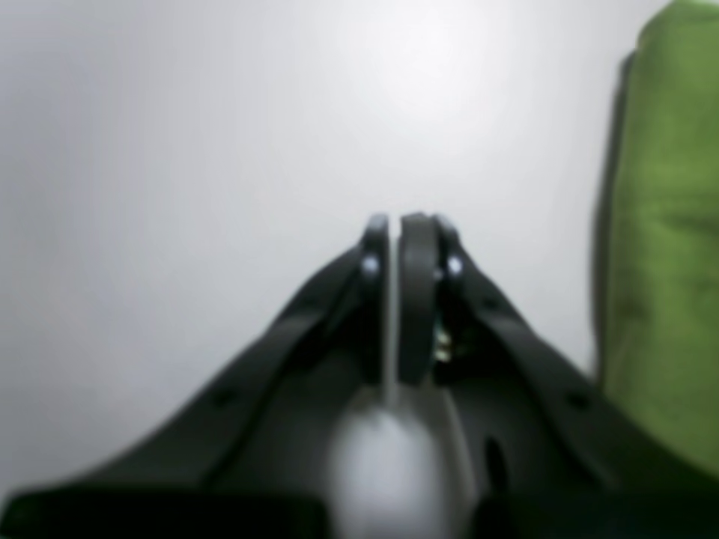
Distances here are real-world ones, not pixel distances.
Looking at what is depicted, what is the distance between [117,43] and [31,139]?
0.040 meters

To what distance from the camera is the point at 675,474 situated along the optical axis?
0.156 ft

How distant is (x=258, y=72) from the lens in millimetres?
126

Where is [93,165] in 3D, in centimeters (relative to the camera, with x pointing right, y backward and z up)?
(-8.2, -13.5, 3.2)

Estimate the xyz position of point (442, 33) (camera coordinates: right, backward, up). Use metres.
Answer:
(0.025, -0.119, 0.070)

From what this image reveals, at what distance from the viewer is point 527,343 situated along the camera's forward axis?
0.072 metres

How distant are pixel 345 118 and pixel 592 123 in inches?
2.96

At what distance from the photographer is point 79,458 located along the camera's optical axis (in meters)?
0.140

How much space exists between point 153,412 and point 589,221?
0.489 feet

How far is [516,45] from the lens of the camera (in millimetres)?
117

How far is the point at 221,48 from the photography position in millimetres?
126

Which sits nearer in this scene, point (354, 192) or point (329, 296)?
point (329, 296)

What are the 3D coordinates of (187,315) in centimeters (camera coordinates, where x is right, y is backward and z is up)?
(-5.3, -13.4, -1.5)

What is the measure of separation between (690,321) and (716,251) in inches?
0.87

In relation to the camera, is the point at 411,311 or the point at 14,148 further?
the point at 14,148

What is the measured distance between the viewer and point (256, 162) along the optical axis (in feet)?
0.421

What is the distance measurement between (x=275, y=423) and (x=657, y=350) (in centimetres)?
10.9

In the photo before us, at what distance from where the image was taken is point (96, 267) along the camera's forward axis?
0.138 metres

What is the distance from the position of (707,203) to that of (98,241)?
185 millimetres

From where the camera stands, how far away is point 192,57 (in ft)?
0.419
